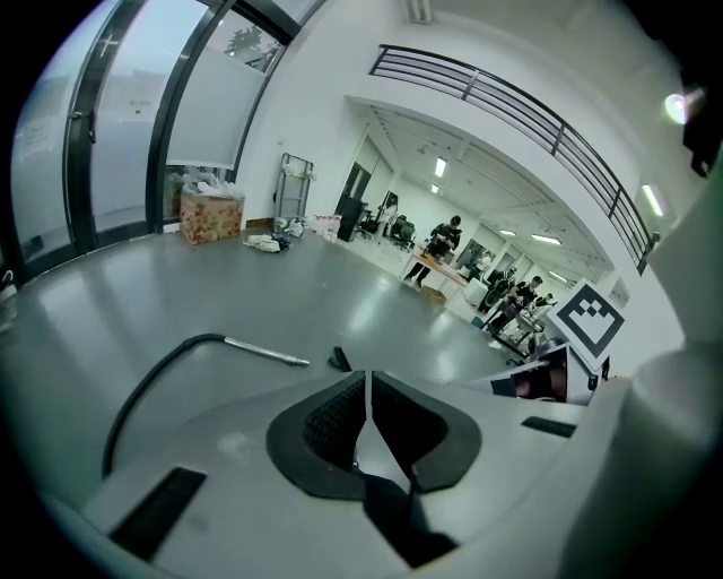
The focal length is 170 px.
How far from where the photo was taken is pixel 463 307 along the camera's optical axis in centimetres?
405.1

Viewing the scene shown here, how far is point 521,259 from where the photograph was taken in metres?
5.832

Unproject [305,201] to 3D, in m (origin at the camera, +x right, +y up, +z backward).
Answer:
(-0.967, 1.442, -2.543)

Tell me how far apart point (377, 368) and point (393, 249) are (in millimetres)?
5301

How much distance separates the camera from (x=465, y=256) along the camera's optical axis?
6669 mm

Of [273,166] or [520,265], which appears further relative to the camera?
[520,265]

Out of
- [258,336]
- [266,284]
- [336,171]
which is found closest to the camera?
[258,336]

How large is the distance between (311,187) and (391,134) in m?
2.590

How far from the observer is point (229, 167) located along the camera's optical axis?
1498 millimetres

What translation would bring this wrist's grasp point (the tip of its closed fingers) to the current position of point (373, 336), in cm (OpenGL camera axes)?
(6.3, -32.7, -125.3)

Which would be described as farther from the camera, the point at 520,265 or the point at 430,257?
the point at 520,265

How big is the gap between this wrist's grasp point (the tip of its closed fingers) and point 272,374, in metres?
0.907

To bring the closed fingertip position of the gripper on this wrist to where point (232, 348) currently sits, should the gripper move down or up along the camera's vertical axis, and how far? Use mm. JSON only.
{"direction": "down", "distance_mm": 267}

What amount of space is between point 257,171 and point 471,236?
7.498 metres

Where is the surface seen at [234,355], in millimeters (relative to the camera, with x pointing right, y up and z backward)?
(-687, -348, -743)

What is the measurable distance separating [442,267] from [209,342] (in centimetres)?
302.4

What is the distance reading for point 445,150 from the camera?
282.9 centimetres

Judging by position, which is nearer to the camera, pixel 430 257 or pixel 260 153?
pixel 260 153

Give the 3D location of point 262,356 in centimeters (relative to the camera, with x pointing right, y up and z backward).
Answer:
(-55.9, -36.8, -82.3)

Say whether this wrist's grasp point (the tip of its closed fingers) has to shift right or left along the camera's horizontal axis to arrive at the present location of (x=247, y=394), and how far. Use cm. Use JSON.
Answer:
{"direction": "left", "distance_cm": 55.2}

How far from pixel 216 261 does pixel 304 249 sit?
1.151 meters

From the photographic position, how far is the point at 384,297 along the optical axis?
2.010 metres

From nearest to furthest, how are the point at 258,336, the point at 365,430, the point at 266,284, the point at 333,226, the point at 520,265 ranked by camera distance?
1. the point at 365,430
2. the point at 258,336
3. the point at 266,284
4. the point at 333,226
5. the point at 520,265

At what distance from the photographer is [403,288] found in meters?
2.525

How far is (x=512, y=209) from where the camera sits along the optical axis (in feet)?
11.091

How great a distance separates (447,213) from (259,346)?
7.528 meters

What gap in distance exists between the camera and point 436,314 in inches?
87.96
